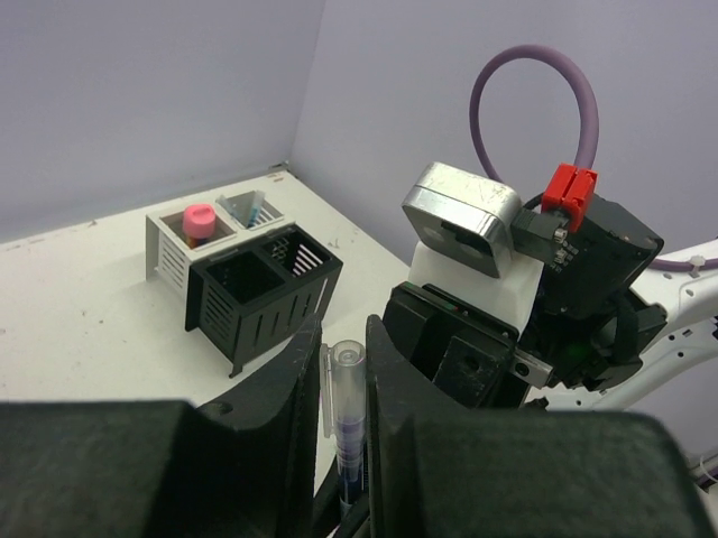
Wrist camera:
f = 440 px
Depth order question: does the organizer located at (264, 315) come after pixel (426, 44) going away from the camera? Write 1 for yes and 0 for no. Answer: 0
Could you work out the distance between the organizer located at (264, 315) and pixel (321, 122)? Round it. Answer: approximately 24 inches
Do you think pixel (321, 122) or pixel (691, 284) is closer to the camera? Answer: pixel (691, 284)
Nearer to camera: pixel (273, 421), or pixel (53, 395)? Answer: pixel (273, 421)
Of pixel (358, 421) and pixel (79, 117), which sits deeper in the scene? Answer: pixel (79, 117)
